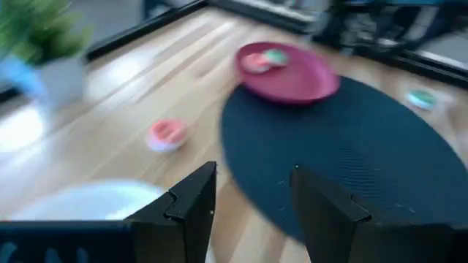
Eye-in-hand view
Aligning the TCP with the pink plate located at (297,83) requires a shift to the right.
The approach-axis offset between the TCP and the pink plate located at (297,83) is 37.6cm.
